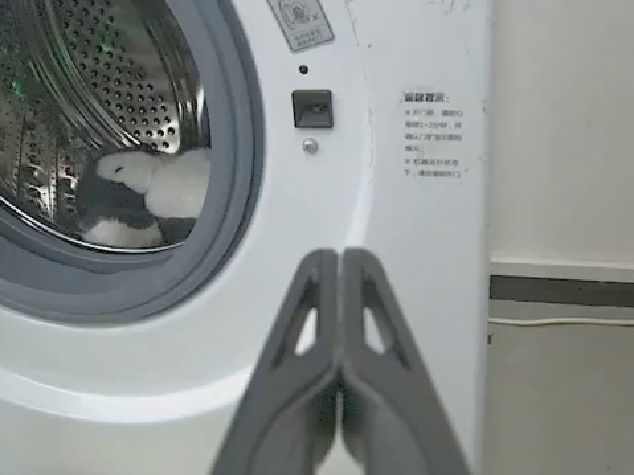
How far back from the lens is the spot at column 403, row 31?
336 millimeters.
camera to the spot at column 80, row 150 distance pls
552 millimeters.
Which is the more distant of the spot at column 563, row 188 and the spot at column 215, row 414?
The spot at column 563, row 188.
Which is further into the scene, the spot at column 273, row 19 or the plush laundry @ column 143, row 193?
The plush laundry @ column 143, row 193.
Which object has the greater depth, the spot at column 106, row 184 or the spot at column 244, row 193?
The spot at column 106, row 184.
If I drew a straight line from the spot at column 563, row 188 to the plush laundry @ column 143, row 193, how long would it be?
564 millimeters.
